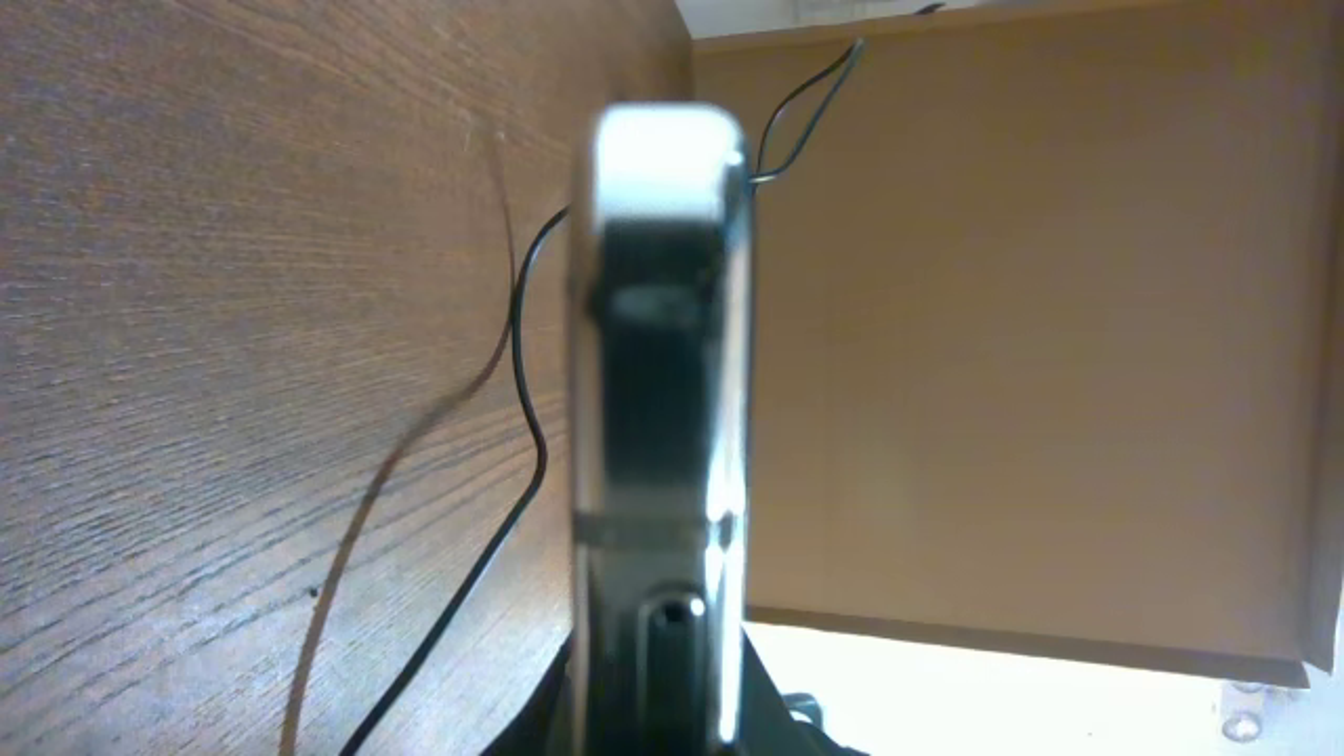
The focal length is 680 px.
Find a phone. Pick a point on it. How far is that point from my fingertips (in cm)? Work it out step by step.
Where the fingertips would meet: pixel (666, 620), depth ~ 9.5 cm
Phone: pixel (660, 248), depth ~ 5.5 cm
Ahead = object depth - fingertip depth = 5.5 - 9.5 = -4.0 cm
Right of the fingertips ~ 0.0 cm
Down from the fingertips ~ -4.4 cm
Straight-line distance = sqrt(ahead**2 + right**2 + down**2) = sqrt((-4.0)**2 + 0.0**2 + (-4.4)**2) = 5.9 cm
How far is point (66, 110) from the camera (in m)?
0.140
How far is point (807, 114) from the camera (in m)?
0.913
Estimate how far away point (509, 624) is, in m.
0.350
